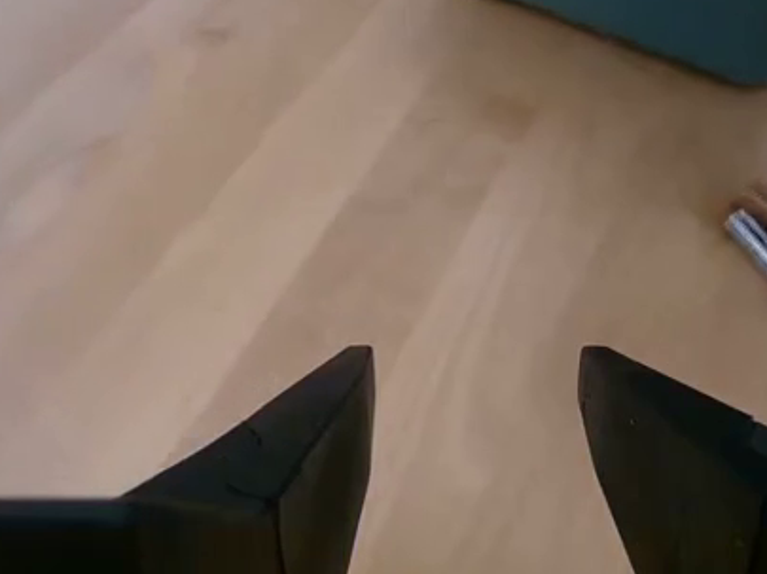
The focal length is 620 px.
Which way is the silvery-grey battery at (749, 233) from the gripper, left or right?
Right.
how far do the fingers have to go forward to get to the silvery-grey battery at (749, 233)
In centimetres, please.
12.9 centimetres.
